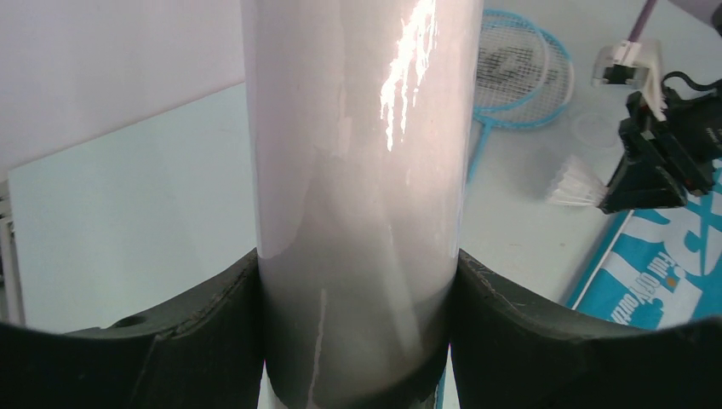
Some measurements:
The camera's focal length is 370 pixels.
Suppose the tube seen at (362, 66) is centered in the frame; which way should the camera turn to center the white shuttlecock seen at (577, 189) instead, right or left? right
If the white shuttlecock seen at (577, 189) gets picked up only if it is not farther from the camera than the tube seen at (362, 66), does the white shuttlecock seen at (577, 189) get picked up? no
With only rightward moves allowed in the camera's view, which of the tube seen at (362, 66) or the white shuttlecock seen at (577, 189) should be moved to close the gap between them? the tube
